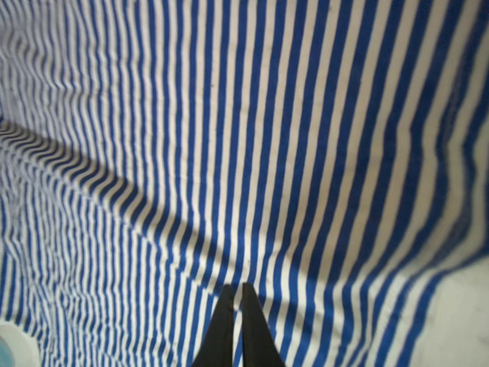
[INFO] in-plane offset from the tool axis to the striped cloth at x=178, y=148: Left by 1 inch, up by 2 inches
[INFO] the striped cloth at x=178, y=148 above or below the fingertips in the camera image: Above
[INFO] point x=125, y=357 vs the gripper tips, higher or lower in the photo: Lower
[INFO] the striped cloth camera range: 5 inches
